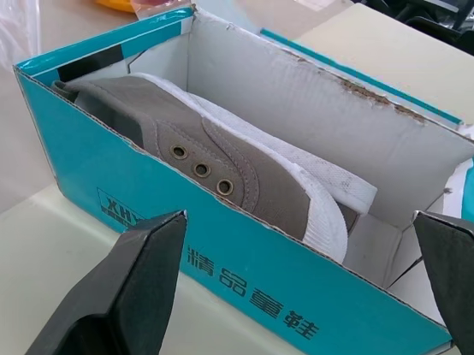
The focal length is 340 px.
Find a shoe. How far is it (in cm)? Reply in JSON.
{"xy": [164, 121], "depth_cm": 17.8}
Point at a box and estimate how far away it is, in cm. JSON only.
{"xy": [368, 320], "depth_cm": 14.3}
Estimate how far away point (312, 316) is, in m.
0.165
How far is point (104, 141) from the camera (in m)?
0.152
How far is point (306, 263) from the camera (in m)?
0.138
